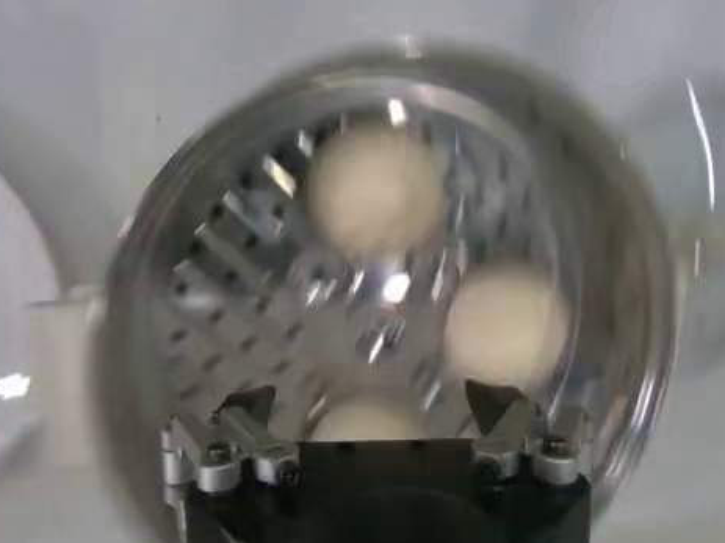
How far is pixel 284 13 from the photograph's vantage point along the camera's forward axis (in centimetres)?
40.8

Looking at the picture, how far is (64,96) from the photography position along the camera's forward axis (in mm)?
383

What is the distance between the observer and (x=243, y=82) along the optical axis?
1.346ft

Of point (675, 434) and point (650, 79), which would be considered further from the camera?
point (675, 434)

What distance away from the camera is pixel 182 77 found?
39.9 cm

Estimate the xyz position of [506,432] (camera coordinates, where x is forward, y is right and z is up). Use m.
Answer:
(0.161, 0.045, -0.051)

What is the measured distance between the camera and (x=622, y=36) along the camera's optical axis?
47.9 cm

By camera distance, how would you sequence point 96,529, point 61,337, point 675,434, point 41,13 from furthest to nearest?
point 675,434, point 96,529, point 41,13, point 61,337

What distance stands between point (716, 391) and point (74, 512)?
68.7cm

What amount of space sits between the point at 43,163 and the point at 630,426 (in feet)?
1.470

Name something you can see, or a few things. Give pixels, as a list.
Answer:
- steamer (127, 284)
- baozi (375, 186)

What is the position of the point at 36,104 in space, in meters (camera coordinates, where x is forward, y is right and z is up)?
(0.379, -0.241, 0.124)

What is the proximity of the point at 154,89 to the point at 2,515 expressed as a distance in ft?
1.244

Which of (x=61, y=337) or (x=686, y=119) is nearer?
(x=61, y=337)

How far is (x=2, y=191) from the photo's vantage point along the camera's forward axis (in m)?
0.365

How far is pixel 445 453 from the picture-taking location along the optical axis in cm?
16.0

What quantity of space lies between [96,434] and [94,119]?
259mm

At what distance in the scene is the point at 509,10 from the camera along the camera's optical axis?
44.9 centimetres
